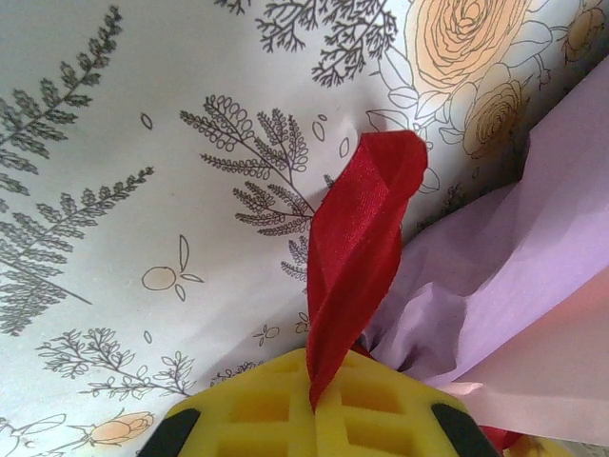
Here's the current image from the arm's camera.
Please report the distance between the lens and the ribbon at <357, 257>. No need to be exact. about 73 mm
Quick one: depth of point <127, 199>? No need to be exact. about 77 mm
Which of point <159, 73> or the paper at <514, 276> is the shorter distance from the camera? point <159, 73>
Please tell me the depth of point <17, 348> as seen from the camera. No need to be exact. about 85 mm
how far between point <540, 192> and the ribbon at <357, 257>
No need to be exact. about 62 mm
